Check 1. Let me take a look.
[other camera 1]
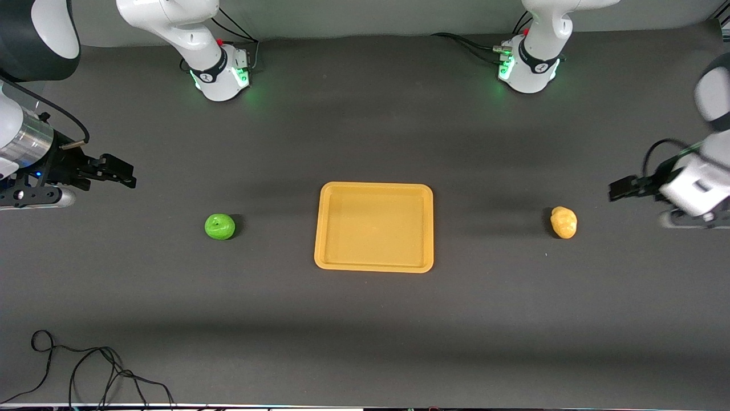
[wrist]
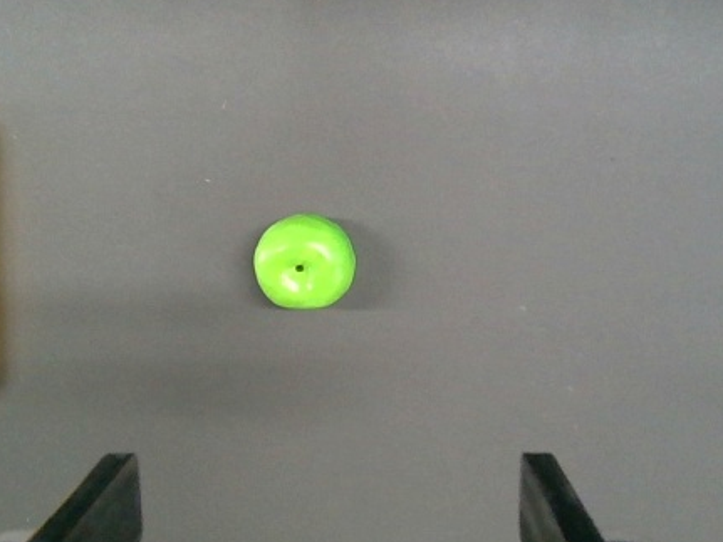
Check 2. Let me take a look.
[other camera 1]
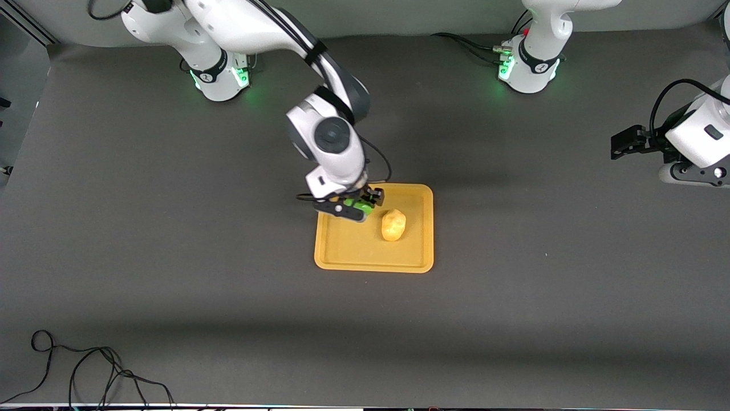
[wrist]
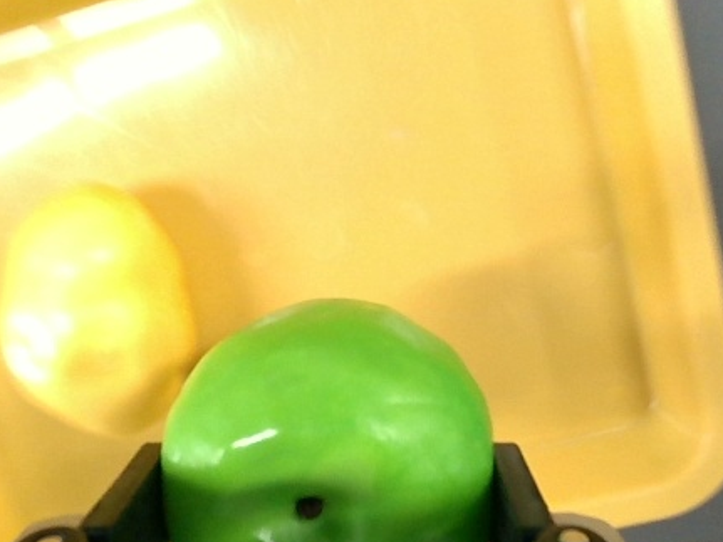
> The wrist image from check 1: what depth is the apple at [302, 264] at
about 492mm
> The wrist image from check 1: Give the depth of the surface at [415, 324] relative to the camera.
about 572mm
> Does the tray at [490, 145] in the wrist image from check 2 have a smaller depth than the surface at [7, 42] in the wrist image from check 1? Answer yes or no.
yes
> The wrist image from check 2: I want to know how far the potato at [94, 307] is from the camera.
about 208mm
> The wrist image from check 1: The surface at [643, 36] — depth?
about 513mm
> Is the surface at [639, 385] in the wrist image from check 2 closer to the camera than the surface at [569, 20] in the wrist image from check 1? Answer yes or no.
yes
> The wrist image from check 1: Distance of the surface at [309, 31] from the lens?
about 516mm
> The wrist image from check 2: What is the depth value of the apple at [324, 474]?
about 122mm
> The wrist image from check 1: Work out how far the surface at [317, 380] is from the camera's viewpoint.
about 585mm
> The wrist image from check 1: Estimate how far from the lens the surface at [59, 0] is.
about 513mm
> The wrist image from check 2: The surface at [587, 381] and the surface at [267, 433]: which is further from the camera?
the surface at [587, 381]
